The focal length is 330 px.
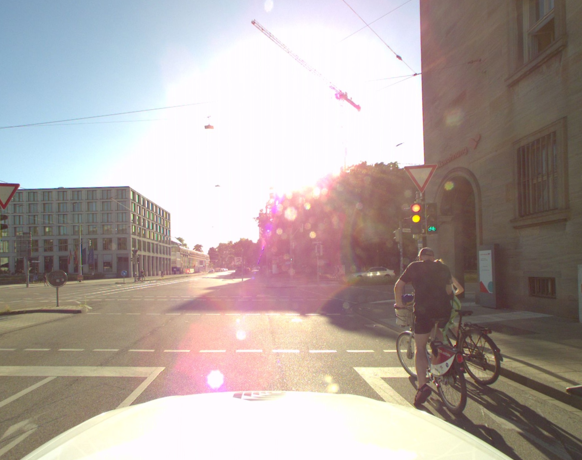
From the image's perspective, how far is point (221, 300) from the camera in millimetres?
15607

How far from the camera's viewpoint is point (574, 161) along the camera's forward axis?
8.69 m

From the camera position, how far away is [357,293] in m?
19.1

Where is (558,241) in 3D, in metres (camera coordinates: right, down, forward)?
(6.53, 0.35, 8.93)

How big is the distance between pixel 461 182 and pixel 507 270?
14.9 ft

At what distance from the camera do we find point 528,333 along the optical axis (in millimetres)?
7043

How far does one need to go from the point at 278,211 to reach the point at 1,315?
46.3 m

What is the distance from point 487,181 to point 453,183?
2436mm

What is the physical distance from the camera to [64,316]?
9613 millimetres

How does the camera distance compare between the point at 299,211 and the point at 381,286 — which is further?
the point at 299,211

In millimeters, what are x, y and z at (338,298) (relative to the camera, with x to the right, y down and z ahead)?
(2315, 3460, 16658)

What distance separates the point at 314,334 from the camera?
7733 millimetres

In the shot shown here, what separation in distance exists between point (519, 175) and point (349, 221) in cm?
3321

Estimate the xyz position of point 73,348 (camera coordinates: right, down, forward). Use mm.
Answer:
(-4405, 2329, 5910)

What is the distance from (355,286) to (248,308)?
13157 mm

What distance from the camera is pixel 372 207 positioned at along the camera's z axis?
44.2m

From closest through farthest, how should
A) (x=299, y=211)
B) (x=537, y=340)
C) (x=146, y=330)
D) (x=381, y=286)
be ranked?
(x=537, y=340) < (x=146, y=330) < (x=381, y=286) < (x=299, y=211)

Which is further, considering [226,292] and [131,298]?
[226,292]

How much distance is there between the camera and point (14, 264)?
71.7 m

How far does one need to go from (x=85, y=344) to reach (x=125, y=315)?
4234 mm

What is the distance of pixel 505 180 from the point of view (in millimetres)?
10826

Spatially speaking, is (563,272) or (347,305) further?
(347,305)

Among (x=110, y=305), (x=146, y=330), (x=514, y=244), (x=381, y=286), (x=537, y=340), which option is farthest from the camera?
(x=381, y=286)
